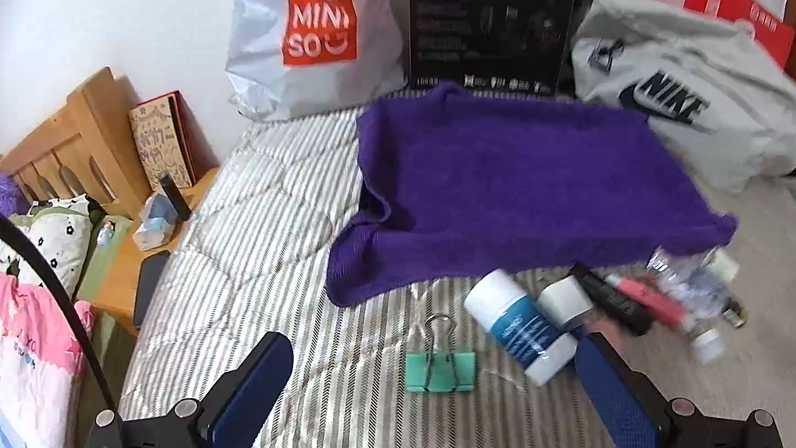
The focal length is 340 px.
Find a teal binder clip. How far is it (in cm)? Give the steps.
Position in the image: (435, 371)
Opposite edges: (407, 353), (474, 353)
Size in the image = 474 − 407 = 67 px
Physical size ≈ 4.1 cm
Distance = focal length × physical size / size in the image = 340 × 4.1 / 67 = 20.8 cm
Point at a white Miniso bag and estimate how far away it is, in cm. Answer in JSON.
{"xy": [316, 43], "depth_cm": 30.8}
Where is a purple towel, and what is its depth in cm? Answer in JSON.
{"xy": [475, 185], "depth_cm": 30.9}
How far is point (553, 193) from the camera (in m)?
0.305
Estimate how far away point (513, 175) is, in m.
0.320
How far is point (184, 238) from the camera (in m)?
0.275
